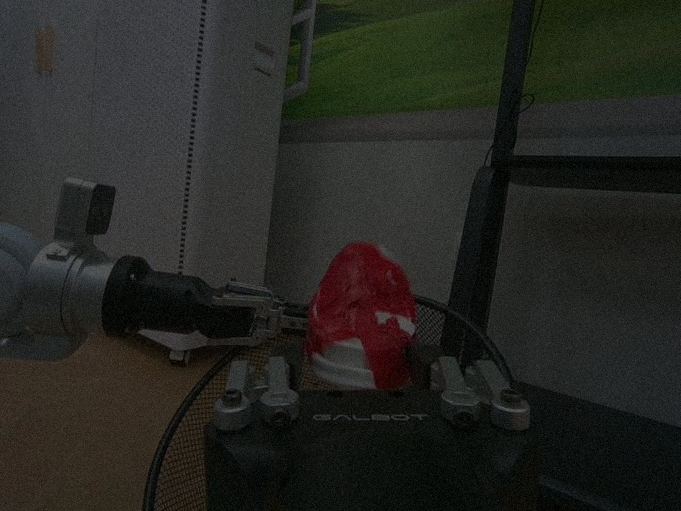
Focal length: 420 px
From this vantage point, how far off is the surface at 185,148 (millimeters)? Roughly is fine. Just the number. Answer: 1019
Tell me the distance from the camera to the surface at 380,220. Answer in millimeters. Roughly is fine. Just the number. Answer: 1305
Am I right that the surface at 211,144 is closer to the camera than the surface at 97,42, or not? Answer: Yes.
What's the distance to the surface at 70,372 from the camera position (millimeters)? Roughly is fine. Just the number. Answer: 994
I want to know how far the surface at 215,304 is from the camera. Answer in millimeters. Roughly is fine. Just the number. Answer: 334
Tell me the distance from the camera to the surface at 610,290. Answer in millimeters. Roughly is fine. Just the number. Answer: 948
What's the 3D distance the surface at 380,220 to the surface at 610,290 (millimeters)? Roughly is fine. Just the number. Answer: 638
